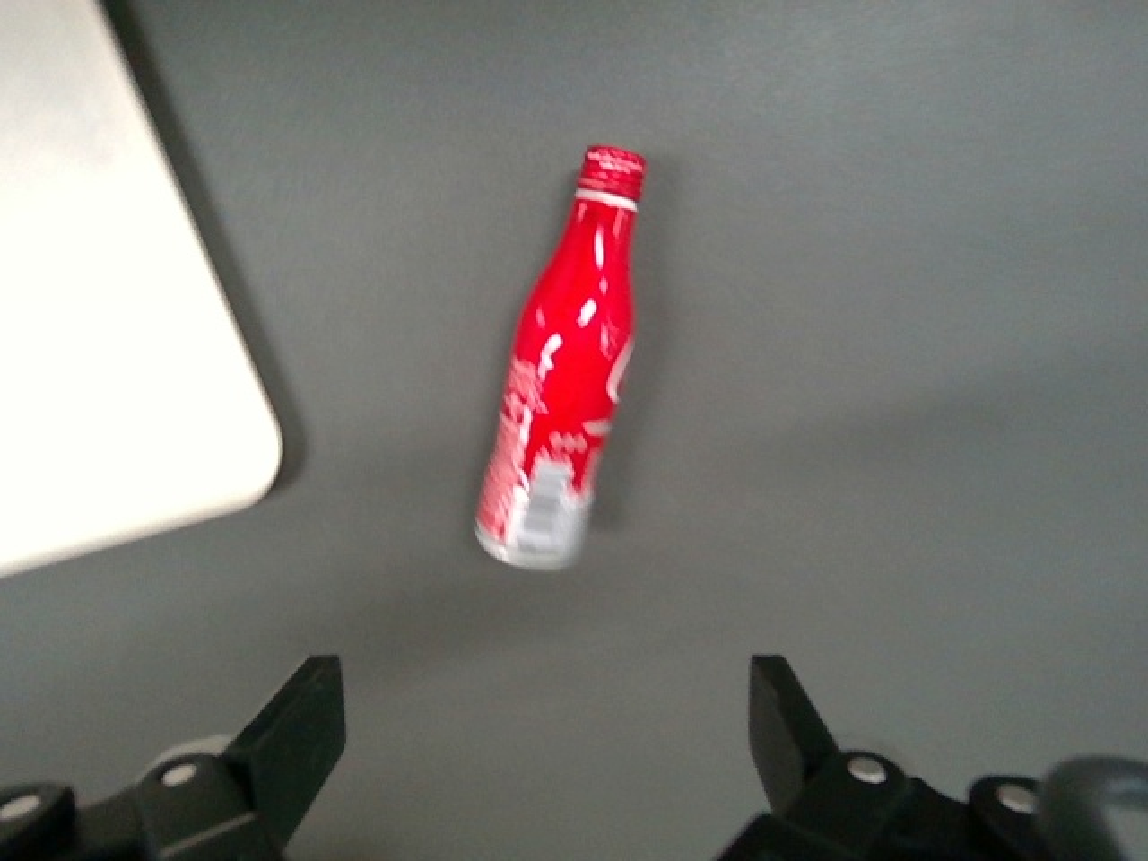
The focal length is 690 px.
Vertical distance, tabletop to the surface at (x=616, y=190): 0.038 m.
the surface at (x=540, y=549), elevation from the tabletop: 0.044 m.
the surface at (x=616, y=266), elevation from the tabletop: 0.039 m.
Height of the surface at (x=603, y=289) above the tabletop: 0.044 m.
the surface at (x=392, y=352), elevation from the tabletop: 0.000 m.
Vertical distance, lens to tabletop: 0.342 m.
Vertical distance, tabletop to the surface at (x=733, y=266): 0.000 m.
